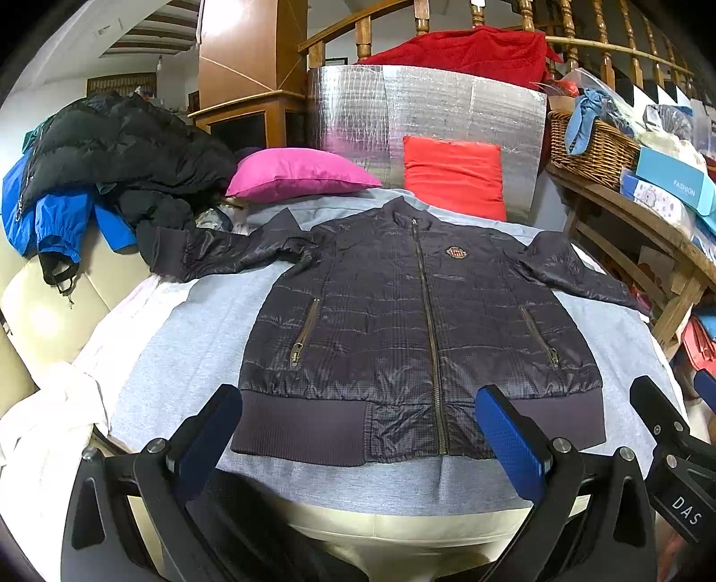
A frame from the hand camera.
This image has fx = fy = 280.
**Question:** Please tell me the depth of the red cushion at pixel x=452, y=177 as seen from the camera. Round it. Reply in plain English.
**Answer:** The distance from the camera to the red cushion at pixel x=452, y=177 comes out to 38 in.

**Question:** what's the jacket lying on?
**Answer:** a light grey sheet

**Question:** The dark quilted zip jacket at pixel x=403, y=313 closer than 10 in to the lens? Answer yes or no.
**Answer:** No.

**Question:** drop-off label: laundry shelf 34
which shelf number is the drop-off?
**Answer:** shelf 34

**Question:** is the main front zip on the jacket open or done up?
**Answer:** The front zip is done up.

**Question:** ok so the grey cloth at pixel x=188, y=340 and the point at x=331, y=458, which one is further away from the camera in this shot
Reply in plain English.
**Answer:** Between the grey cloth at pixel x=188, y=340 and the point at x=331, y=458, the object deeper in the scene is the grey cloth at pixel x=188, y=340.

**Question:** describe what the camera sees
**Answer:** A dark zip-up jacket is spread out on a grey sheet in a cluttered room, with cushions behind it, piled clothes on the left and black gripper jaws in front.

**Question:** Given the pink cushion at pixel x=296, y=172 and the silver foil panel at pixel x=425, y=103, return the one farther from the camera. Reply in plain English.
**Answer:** Out of the pink cushion at pixel x=296, y=172 and the silver foil panel at pixel x=425, y=103, the one further from the camera is the silver foil panel.

